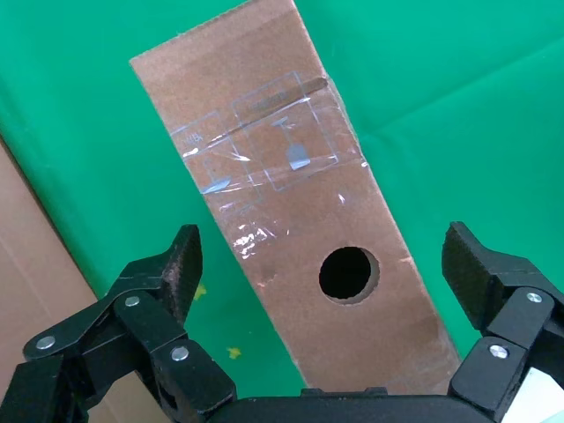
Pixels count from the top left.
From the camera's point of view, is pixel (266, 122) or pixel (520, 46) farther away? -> pixel (520, 46)
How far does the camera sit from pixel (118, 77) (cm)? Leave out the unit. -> 29.6
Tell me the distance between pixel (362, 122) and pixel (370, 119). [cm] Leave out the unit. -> 0.7
